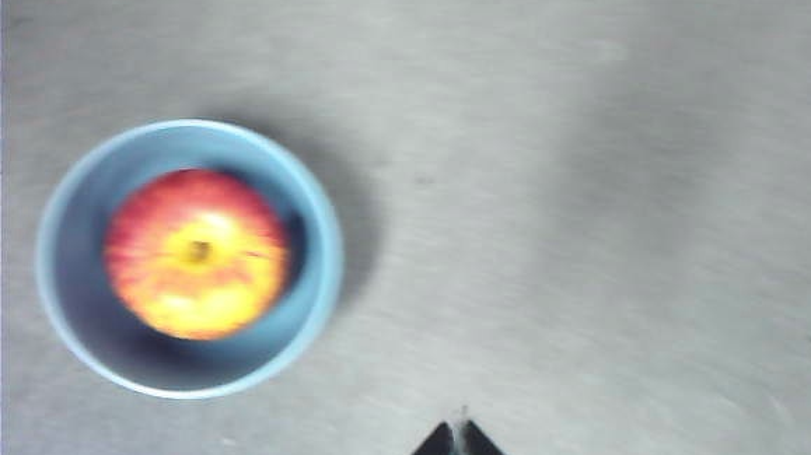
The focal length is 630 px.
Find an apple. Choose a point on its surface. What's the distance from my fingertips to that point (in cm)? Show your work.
Where the fingertips would meet: pixel (458, 437), depth ≈ 13.4 cm
Apple: pixel (198, 247), depth ≈ 26.9 cm
Forward = object depth - fingertip depth = 26.9 - 13.4 = 13.5 cm
Right of the fingertips ≈ -11.1 cm
Down from the fingertips ≈ -5.5 cm
Distance = √(forward² + right² + down²) = √(13.5² + (-11.1)² + (-5.5)²) = 18.3 cm
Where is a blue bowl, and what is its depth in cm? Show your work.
Position in the image: (135, 356)
Opposite edges: (189, 119), (189, 398)
Size in the image = 398 - 119 = 279 px
True size ≈ 12.1 cm
Distance from the camera = focal length · true size / size in the image = 630 · 12.1 / 279 = 27.3 cm
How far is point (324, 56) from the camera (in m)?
0.339
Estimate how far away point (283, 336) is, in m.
0.301
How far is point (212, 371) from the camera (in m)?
0.291
